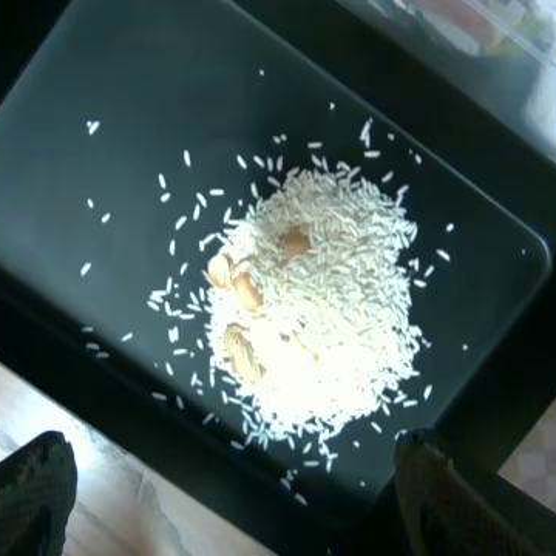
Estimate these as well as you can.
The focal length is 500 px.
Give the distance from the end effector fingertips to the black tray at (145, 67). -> 0.183 metres
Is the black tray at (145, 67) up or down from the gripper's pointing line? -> up
